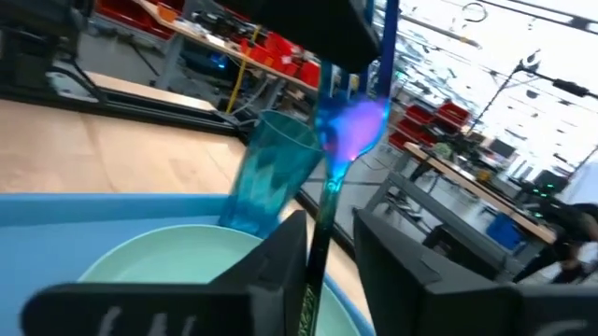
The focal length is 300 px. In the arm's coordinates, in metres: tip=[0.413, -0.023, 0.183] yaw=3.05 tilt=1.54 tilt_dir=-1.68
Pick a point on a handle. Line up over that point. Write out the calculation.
Handle: at (322, 234)
Where the gripper would land: (329, 220)
Error right in the picture ≈ -0.005 m
Error up in the picture ≈ -0.013 m
Picture right, in the arm's axes = (cos(yaw), sin(yaw)) = (cos(3.05), sin(3.05)) = (-0.996, 0.091)
Picture up, in the arm's axes = (-sin(yaw), cos(yaw)) = (-0.091, -0.996)
Move = error right · picture right + error up · picture up = -0.005 · (-0.996, 0.091) + (-0.013) · (-0.091, -0.996) = (0.006, 0.012) m
New position = tip + move = (0.413, -0.023) + (0.006, 0.012) = (0.419, -0.011) m
Length of the move = √(0.006² + 0.012²) = 0.013 m
Already lined up (within 0.02 m)? 0.013 < 0.02, so yes
